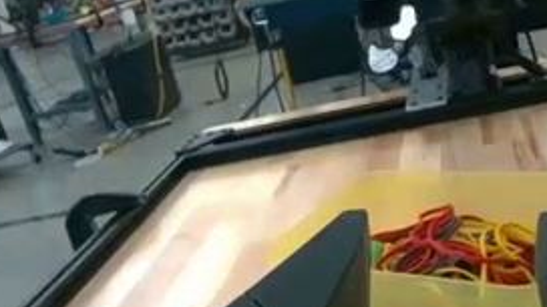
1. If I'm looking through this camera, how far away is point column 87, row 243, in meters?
0.521 m.
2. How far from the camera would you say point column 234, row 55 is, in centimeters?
389.7 cm.
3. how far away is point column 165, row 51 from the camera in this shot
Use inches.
144.3 in.
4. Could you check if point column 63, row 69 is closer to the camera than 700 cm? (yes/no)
Yes.
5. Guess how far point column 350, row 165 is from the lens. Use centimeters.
50.4 cm.
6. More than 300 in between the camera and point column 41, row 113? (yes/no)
No.
